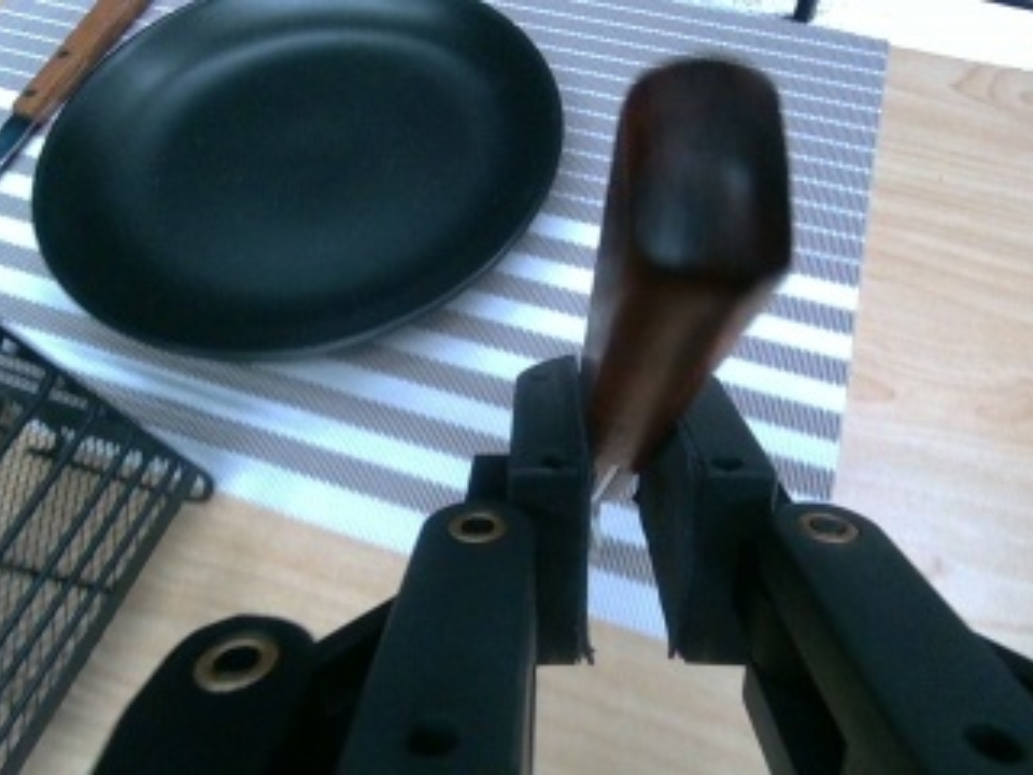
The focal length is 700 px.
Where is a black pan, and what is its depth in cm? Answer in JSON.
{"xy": [298, 163], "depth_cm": 30.4}
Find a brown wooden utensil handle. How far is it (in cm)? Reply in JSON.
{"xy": [692, 263], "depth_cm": 4.9}
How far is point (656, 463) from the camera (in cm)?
9.3
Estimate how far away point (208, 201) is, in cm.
29.5
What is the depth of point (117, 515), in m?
0.224
